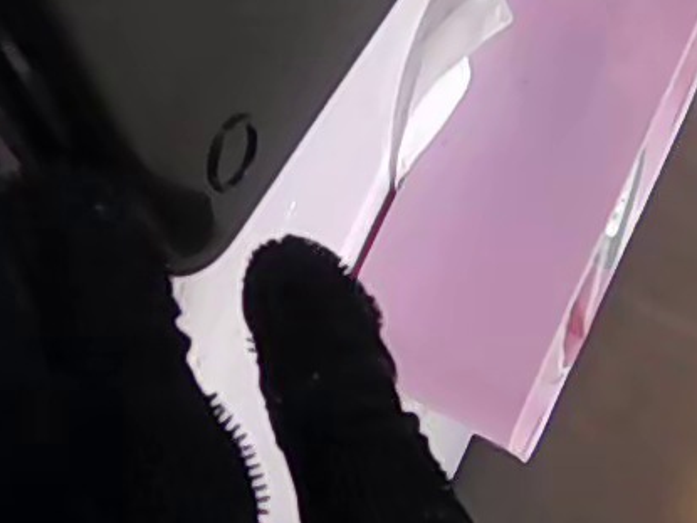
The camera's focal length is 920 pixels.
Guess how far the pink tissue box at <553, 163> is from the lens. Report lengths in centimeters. Approx. 26.3 cm.
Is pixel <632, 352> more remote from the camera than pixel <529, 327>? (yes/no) Yes.
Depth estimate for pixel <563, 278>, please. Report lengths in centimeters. Approx. 25.5 cm.
